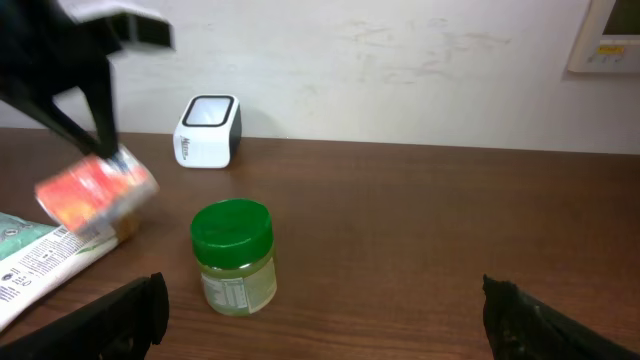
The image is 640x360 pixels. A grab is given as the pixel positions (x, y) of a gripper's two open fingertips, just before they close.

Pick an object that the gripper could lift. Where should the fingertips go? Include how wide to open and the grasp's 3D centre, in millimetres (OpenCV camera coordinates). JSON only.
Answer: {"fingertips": [[182, 259], [283, 238]], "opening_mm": 86, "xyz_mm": [-71, 61, 282]}

